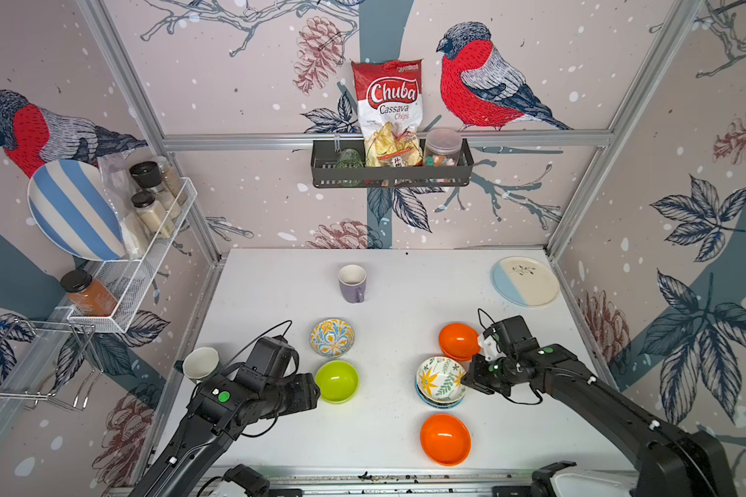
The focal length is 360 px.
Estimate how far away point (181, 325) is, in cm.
110.6
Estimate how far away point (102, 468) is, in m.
0.756
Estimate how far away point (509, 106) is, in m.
0.920
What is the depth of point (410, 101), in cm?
84.0
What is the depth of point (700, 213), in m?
0.719
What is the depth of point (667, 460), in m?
0.410
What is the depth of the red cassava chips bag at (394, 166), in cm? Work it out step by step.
Endpoints: (367, 167), (421, 166)
Physical span ≈ 14.2 cm
Apparent span = √((421 − 367)² + (167 − 166)²) = 54 px
Distance from the camera = focal length × physical span / apparent span = 360 × 14.2 / 54 = 94.7 cm
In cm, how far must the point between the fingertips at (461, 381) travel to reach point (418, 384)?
10.6
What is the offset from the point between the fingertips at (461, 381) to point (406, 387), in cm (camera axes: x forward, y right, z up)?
7.5, -12.3, -3.8
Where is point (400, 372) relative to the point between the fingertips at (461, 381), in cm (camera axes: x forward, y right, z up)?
10.2, -13.7, -0.4
